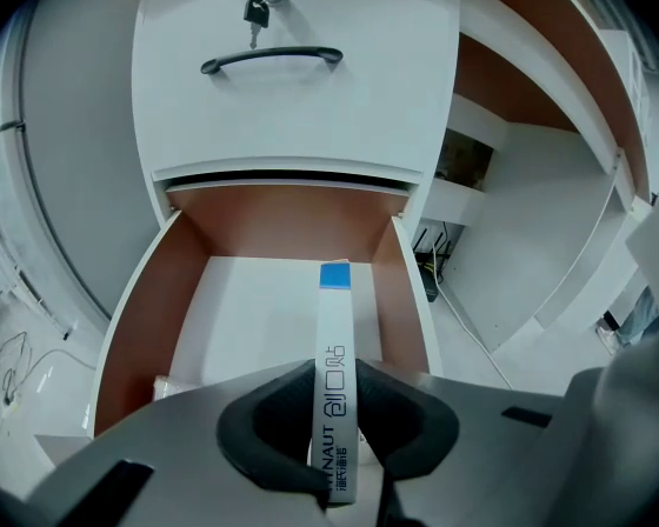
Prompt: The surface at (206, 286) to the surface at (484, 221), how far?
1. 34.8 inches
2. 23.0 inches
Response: 1. 34.8 inches

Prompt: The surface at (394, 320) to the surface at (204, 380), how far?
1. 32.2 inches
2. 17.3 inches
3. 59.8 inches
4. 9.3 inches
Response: 4. 9.3 inches

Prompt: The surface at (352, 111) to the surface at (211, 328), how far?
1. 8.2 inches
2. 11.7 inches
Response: 2. 11.7 inches

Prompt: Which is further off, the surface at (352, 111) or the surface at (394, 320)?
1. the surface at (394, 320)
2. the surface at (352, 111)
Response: 1. the surface at (394, 320)

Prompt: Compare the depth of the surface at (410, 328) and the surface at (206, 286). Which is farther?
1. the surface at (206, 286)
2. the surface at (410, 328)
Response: 1. the surface at (206, 286)

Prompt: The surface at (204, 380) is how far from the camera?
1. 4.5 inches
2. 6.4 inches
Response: 2. 6.4 inches

